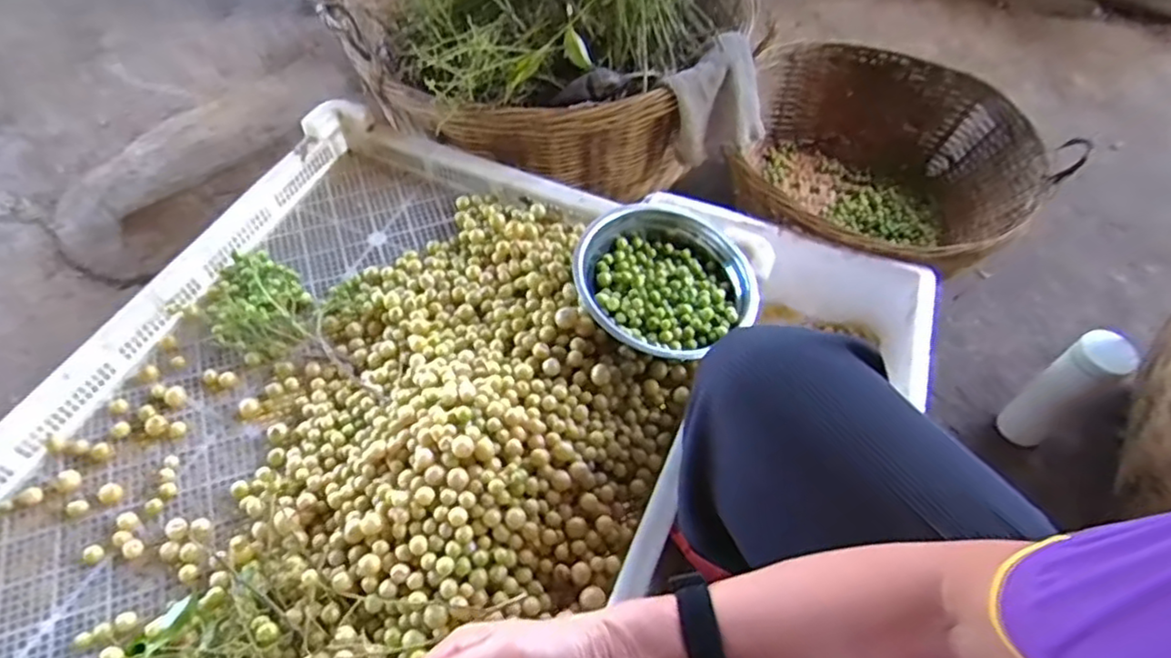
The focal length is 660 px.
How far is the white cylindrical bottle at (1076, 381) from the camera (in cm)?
83.9
